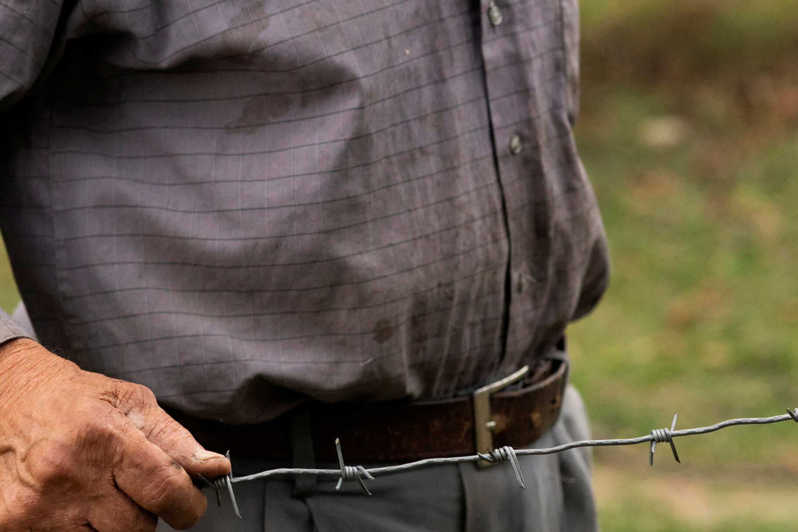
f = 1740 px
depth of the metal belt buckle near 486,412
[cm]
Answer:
96.0 centimetres.
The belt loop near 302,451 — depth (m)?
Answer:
0.927 metres.
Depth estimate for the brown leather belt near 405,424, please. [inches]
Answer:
37.1 inches.
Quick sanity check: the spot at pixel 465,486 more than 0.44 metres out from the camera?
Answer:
Yes.
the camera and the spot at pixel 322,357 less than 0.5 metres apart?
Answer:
No.
